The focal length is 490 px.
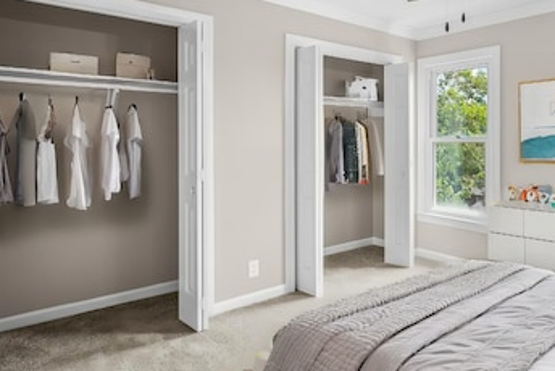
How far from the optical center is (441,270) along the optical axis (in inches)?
106

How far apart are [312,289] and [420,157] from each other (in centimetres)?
194

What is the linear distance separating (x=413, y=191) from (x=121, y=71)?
301 cm

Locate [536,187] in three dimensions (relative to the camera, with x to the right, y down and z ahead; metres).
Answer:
(2.23, 0.03, 3.95)

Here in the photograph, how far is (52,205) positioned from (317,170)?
196cm

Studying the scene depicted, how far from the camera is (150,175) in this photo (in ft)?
14.4

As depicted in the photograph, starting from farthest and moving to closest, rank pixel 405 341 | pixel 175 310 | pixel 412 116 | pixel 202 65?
pixel 412 116, pixel 175 310, pixel 202 65, pixel 405 341

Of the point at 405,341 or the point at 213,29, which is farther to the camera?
the point at 213,29

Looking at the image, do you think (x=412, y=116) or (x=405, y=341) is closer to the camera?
(x=405, y=341)

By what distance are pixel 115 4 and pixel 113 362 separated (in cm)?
223

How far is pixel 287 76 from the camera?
163 inches

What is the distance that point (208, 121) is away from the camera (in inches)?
144

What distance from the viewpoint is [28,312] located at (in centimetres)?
397

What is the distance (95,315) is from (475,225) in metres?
3.30

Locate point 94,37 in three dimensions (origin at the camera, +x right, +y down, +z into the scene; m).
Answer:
(-1.37, -1.15, 4.03)

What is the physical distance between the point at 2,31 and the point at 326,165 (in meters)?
2.94

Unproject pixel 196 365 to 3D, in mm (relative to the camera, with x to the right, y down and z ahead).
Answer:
(-446, 1045, 3172)

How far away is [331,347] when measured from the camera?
74.9 inches

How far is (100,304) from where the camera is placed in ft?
13.9

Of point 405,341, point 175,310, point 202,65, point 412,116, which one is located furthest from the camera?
point 412,116

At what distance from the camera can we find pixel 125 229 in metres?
4.34

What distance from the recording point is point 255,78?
13.1 ft
